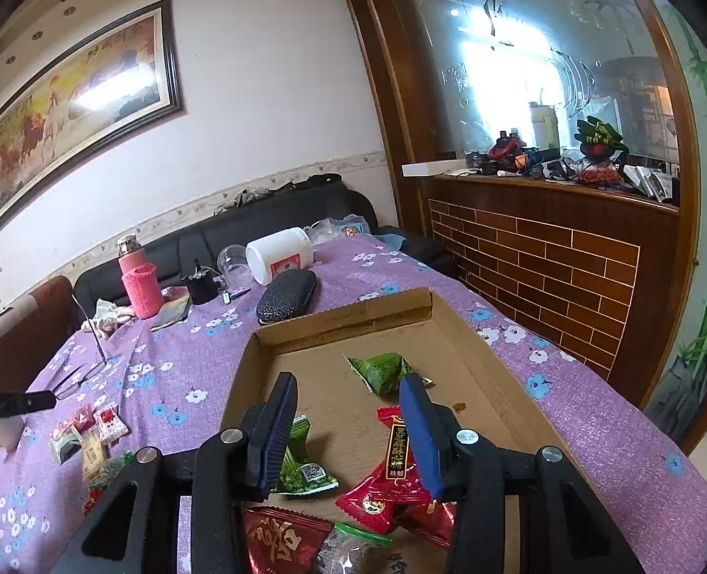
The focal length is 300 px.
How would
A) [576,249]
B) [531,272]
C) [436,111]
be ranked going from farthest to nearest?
[436,111] → [531,272] → [576,249]

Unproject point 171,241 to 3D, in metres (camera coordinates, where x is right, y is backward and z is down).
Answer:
(-0.978, -1.361, -0.258)

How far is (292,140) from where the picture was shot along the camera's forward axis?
1.586 metres

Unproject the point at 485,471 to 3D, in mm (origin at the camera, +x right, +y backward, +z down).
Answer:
(34, -59, 46)

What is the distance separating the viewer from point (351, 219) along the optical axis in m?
1.292

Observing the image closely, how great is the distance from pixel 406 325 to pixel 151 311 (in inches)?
21.23

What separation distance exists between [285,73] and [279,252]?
157.2 centimetres

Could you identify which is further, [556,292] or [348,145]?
[348,145]

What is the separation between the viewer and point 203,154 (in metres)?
1.433

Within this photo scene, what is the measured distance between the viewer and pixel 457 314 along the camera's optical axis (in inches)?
10.44

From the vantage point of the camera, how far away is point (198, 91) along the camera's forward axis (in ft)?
4.217

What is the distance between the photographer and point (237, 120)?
4.707ft

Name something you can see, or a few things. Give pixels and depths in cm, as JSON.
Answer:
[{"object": "brick-faced counter", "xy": [543, 250], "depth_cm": 72.4}, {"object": "shallow cardboard box", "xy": [390, 308], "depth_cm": 32.1}, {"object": "white jar", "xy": [279, 255], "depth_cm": 51.1}, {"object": "black case", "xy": [287, 296], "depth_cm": 39.1}, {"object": "pink flask", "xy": [138, 279], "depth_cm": 50.2}]

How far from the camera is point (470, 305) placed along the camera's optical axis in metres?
0.315

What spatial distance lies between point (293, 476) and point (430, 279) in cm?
31.5

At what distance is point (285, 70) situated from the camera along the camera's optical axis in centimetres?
141.0

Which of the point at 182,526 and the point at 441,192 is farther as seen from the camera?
the point at 441,192

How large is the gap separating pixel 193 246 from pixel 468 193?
1.312 m
